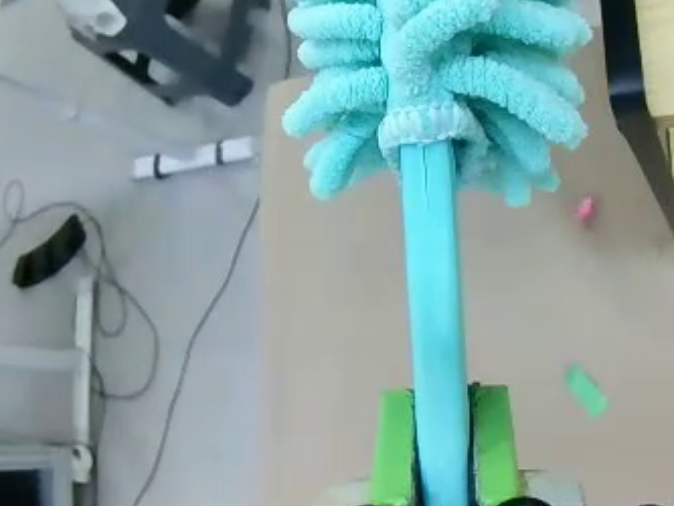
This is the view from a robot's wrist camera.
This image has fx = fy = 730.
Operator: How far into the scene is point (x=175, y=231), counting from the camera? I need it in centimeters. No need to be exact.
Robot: 198 cm
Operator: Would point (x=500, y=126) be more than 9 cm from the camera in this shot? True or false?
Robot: true
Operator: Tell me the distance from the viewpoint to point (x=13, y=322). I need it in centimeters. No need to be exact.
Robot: 229 cm
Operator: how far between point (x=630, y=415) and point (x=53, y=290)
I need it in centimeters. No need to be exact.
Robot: 202 cm
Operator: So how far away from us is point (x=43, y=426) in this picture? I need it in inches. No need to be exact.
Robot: 83 in
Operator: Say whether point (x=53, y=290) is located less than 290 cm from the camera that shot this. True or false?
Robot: true
